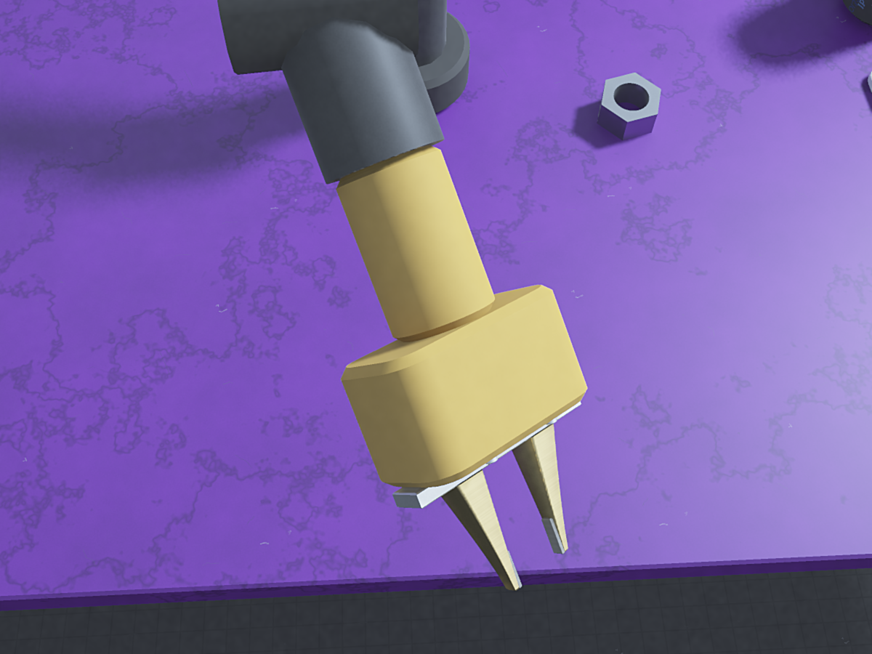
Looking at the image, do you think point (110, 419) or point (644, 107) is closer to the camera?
point (110, 419)

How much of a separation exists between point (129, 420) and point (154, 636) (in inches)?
29.95

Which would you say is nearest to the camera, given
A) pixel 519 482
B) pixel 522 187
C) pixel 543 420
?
pixel 543 420

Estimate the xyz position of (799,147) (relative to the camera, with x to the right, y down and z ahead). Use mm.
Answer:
(252, -124, 680)

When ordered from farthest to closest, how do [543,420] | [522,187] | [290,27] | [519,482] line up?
1. [522,187]
2. [519,482]
3. [543,420]
4. [290,27]

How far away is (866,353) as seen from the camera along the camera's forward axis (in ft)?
1.995

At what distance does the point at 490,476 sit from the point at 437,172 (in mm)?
260

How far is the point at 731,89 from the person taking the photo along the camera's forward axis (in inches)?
27.70

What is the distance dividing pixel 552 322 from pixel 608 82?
355 mm

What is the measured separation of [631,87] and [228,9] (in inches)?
16.34

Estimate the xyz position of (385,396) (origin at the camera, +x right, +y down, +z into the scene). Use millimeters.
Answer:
(-18, 24, 341)

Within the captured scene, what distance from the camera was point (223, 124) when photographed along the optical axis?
0.684m

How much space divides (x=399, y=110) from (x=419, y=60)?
33.4 centimetres

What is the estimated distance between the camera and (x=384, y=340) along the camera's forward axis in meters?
0.609

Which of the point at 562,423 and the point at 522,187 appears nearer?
the point at 562,423

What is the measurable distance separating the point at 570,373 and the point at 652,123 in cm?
35.0

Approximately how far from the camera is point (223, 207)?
0.653 metres

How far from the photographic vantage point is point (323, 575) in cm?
54.2

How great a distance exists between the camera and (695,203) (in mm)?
658

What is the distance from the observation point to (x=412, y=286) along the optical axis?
35.1cm

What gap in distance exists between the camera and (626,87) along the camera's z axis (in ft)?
2.241

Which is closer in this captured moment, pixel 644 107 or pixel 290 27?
pixel 290 27

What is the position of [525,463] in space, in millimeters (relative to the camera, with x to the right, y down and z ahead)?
(36, 55, 392)
